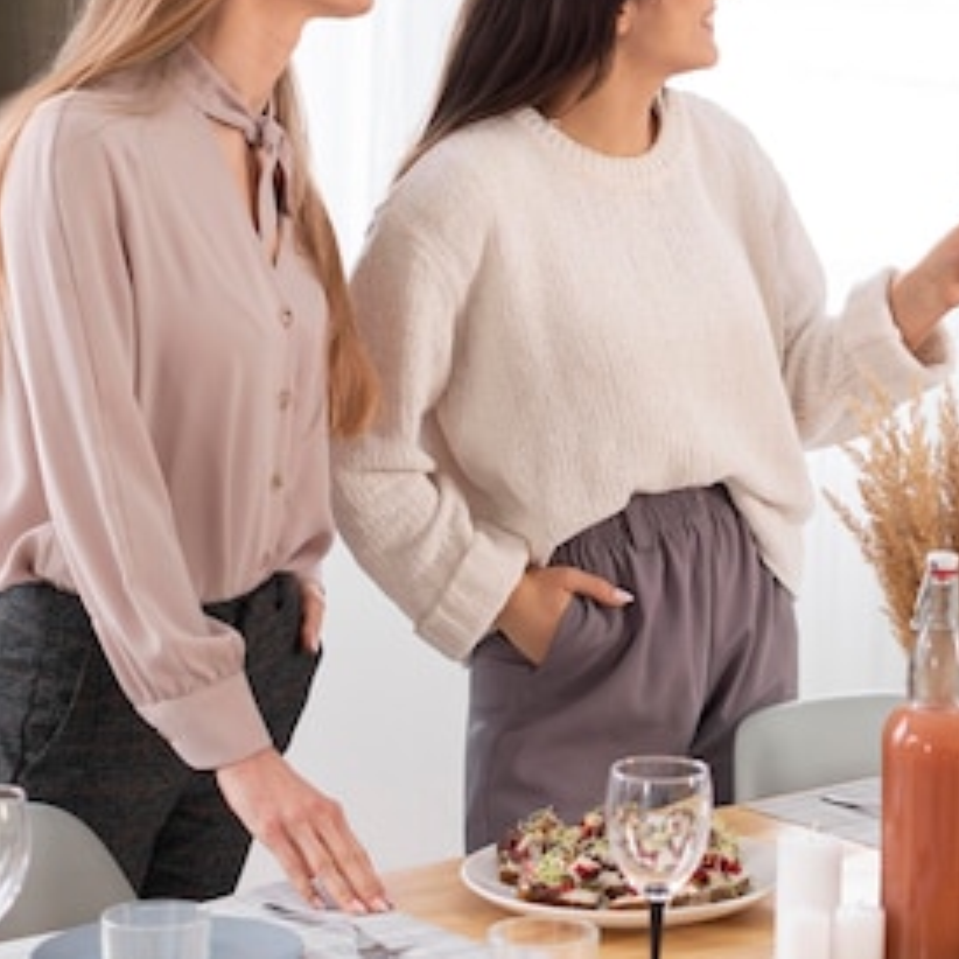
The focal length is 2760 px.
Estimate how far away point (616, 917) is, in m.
2.107
